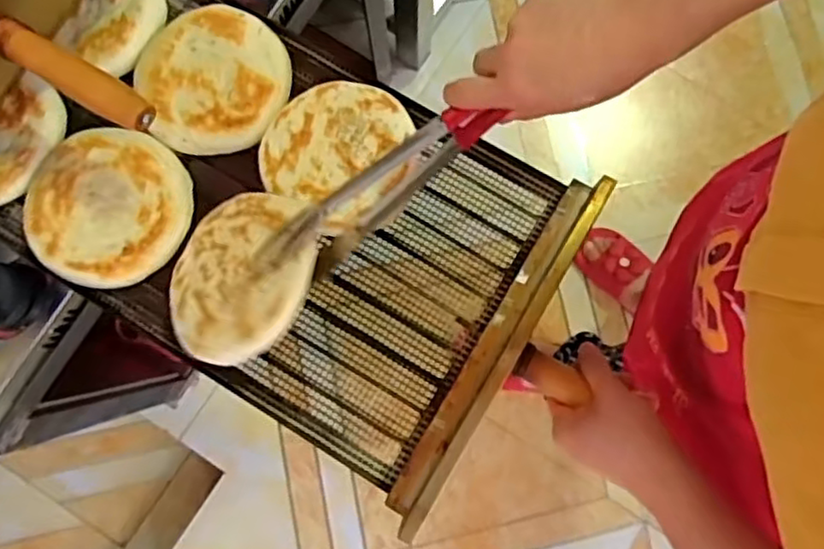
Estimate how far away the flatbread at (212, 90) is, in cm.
56.7
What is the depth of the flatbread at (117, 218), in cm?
54.5
